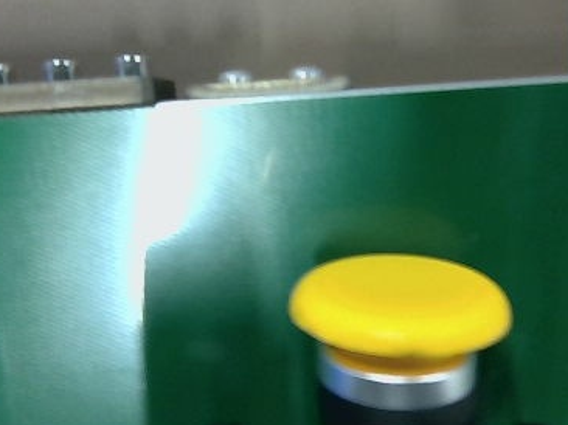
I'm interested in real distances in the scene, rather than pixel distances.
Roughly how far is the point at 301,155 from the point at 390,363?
0.156ft

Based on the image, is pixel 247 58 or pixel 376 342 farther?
pixel 247 58

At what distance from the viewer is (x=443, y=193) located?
0.149m

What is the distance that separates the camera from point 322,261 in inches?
6.01

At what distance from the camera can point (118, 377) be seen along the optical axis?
0.159 m

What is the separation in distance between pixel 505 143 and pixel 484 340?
0.143ft

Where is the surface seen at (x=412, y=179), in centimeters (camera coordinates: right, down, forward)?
(2.7, -0.7, 14.8)

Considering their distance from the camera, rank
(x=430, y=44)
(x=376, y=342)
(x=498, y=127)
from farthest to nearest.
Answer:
1. (x=430, y=44)
2. (x=498, y=127)
3. (x=376, y=342)

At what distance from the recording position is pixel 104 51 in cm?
21.3

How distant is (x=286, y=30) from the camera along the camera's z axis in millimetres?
210

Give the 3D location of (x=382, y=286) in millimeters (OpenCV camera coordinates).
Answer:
(18, 14, 133)

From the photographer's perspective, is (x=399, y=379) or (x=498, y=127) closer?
(x=399, y=379)

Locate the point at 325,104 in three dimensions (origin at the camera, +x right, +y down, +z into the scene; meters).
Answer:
(0.008, -0.022, 0.146)

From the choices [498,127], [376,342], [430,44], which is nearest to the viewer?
[376,342]

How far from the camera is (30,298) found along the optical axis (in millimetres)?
157

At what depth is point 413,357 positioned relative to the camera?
12.2cm

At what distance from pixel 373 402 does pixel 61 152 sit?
0.263 feet

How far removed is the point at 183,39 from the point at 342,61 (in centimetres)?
4.7

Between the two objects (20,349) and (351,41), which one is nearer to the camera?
(20,349)

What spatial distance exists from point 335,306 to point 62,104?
69 mm

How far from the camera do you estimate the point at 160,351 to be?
158 millimetres

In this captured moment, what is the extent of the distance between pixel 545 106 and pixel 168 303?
8.9 centimetres

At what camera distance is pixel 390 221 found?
0.493ft
